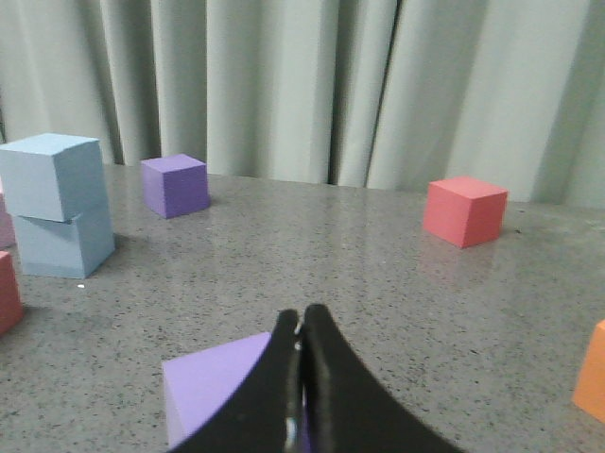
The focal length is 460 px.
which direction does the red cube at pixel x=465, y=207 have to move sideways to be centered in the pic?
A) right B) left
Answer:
B) left
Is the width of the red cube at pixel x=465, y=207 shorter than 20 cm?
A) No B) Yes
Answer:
B) Yes
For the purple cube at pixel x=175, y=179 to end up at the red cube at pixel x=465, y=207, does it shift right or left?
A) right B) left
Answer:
A) right
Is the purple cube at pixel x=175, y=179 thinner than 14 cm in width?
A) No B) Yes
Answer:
B) Yes
